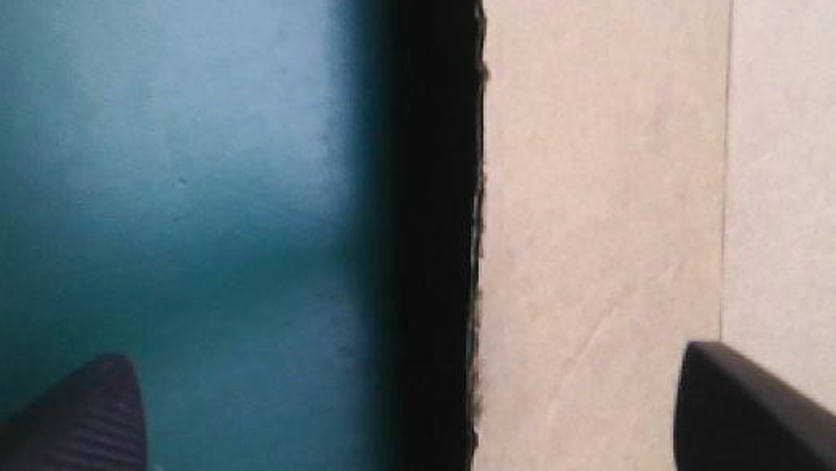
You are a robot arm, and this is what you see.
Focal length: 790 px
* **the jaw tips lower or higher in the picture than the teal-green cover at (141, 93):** Lower.
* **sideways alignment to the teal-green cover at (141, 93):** 2 inches left.
